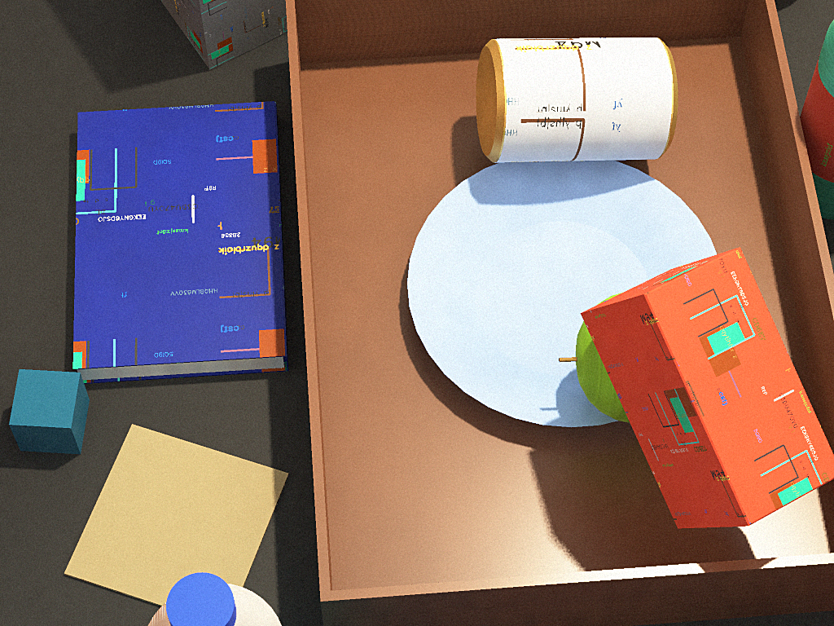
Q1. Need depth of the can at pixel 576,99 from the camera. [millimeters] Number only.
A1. 1103

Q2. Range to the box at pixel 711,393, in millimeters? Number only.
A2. 937

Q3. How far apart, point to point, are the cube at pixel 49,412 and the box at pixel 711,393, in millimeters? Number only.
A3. 377

